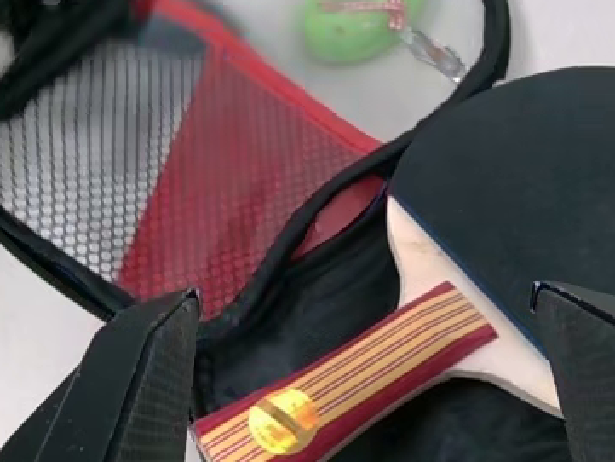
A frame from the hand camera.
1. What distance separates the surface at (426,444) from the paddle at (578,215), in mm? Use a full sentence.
The Euclidean distance from the surface at (426,444) to the paddle at (578,215) measures 105 mm.
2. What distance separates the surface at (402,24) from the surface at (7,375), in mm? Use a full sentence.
The Euclidean distance from the surface at (402,24) to the surface at (7,375) measures 244 mm.
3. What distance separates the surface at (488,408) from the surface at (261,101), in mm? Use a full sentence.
The Euclidean distance from the surface at (488,408) to the surface at (261,101) measures 173 mm.
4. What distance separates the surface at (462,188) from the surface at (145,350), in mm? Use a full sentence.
The Euclidean distance from the surface at (462,188) to the surface at (145,350) measures 204 mm.
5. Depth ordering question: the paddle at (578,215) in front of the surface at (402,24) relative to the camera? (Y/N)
Y.
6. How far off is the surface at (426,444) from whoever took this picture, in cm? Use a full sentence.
The distance from the camera to the surface at (426,444) is 21.7 cm.
